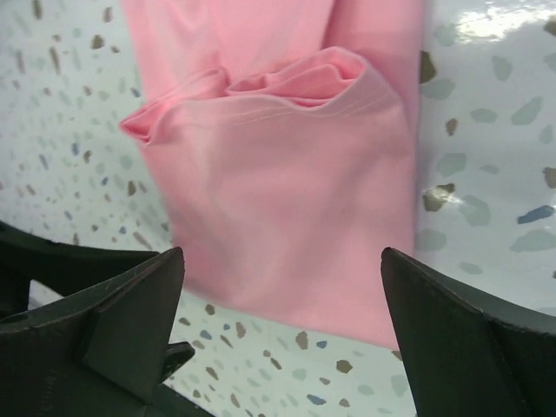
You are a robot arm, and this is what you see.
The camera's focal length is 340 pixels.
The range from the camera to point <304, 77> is 18.4 cm.
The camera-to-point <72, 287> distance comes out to 25.4 cm.
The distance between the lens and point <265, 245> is 25.3 cm.
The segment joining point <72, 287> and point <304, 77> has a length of 22.5 cm.
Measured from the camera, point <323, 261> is 23.5 cm away.
